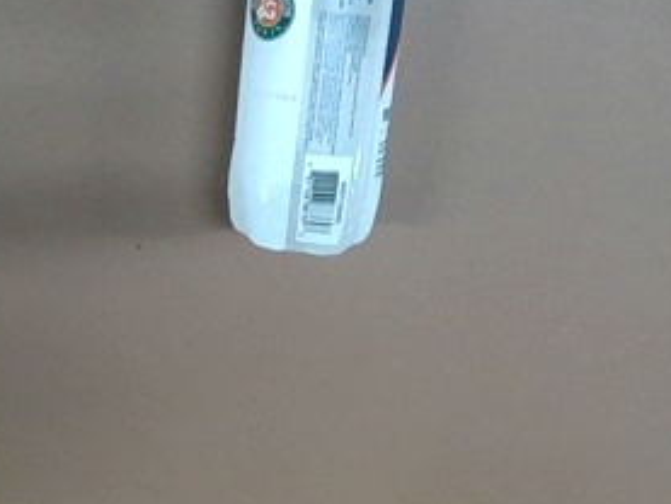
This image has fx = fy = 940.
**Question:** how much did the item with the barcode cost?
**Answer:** can't tell from the photo

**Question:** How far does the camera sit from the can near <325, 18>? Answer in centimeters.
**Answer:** 41.1

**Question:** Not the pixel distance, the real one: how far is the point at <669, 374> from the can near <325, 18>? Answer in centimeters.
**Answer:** 32.1

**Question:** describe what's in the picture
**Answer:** A whitish plastic container with a barcode label and a round logo lies on a plain brown surface, cut off by the top edge of the photo.

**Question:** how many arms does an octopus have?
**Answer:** An octopus has eight arms.

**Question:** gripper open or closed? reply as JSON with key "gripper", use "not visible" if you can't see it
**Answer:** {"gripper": "not visible"}

